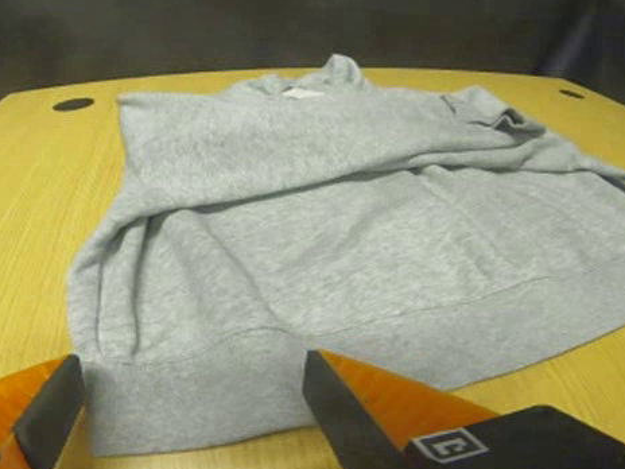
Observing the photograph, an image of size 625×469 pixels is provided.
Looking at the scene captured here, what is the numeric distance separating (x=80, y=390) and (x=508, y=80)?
86.9 centimetres

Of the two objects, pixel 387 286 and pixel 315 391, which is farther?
pixel 387 286

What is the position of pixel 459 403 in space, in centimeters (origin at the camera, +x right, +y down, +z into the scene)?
(4.6, 5.4, 11.2)

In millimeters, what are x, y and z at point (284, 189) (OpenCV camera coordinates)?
(-18, -35, 290)

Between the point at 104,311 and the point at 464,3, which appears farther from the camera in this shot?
the point at 464,3

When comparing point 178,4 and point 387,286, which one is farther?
point 178,4

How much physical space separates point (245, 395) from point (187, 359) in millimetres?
30

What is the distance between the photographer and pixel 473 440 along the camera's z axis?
83mm

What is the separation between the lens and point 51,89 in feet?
1.87

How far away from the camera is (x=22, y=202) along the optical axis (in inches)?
10.58

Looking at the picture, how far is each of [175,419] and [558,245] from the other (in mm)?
252

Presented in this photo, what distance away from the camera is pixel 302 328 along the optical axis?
195mm

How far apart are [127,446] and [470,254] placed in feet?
0.68

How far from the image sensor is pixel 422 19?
0.71m

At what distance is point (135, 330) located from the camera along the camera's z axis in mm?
175

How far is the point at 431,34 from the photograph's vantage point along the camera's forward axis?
73.1 centimetres

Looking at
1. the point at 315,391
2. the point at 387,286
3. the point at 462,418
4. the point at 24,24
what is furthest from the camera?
the point at 24,24

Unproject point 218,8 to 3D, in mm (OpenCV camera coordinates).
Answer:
(-134, -430, 620)

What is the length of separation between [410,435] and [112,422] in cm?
11.2

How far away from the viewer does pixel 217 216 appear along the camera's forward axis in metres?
0.27

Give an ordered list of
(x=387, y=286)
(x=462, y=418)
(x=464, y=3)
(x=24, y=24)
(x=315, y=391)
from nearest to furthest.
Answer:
(x=462, y=418) < (x=315, y=391) < (x=387, y=286) < (x=24, y=24) < (x=464, y=3)

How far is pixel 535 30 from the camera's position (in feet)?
2.42

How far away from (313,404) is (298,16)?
28.75 inches
